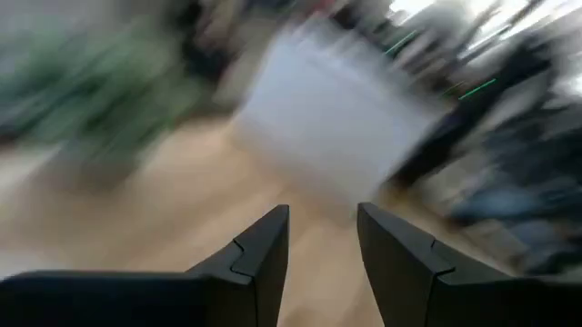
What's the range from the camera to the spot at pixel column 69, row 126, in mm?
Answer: 242 mm
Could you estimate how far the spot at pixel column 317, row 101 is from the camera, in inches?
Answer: 18.8 in
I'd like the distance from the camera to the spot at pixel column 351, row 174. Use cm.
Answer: 49.0 cm
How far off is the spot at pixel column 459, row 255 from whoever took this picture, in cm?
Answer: 6.6 cm
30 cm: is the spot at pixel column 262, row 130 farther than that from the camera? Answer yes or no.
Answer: yes
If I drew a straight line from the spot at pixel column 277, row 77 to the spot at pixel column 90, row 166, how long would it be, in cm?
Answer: 32.1 cm
